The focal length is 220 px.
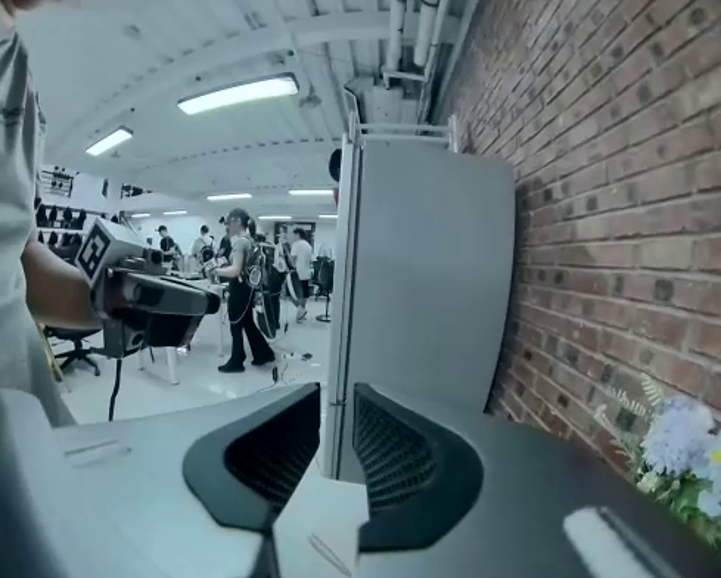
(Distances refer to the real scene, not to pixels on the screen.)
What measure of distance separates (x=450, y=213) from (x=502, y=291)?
0.293 meters

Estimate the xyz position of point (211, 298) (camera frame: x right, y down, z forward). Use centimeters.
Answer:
(-15.7, 1.2, 20.6)

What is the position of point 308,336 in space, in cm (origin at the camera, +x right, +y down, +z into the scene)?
(-74.1, 70.1, 313.3)

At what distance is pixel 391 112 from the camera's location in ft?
5.770

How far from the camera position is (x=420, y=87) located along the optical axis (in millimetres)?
1464

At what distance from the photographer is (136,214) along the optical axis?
3.308 metres

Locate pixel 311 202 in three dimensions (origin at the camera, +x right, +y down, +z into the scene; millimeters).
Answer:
(-794, -1428, 3445)

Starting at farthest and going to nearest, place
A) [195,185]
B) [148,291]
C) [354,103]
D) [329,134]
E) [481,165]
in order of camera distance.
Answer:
[195,185] > [329,134] > [354,103] > [481,165] > [148,291]

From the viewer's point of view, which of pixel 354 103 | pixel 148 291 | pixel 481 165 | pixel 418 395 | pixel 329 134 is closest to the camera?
pixel 148 291

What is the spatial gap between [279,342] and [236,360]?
0.814 metres

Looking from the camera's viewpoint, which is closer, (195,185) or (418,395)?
(418,395)

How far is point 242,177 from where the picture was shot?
324.1 cm

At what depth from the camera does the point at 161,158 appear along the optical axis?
2.854 meters

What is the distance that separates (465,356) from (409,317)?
9.13 inches

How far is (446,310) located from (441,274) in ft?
0.355

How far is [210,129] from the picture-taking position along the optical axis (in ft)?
7.603

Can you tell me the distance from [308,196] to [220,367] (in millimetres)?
2825

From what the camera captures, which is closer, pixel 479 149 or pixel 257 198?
pixel 479 149

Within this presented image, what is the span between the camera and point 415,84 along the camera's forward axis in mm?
1457

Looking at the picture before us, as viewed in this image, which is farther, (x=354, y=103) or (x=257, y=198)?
(x=257, y=198)

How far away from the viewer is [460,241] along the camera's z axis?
2.053 feet

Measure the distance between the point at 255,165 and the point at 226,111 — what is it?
1202 millimetres

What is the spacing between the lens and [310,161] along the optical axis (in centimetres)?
318.7
